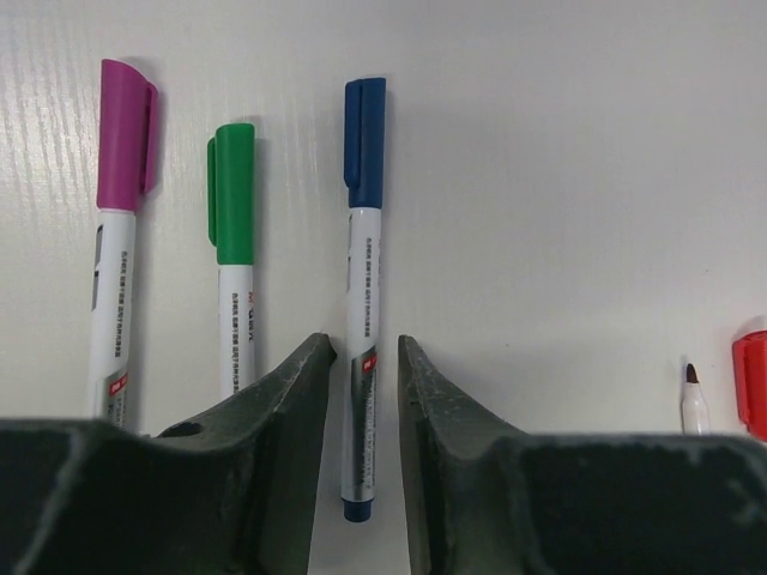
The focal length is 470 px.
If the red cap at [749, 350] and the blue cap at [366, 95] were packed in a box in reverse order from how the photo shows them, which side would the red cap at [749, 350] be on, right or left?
left
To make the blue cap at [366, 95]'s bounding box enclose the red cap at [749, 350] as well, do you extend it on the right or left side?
right
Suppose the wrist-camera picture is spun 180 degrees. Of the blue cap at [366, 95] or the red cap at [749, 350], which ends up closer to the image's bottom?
the blue cap
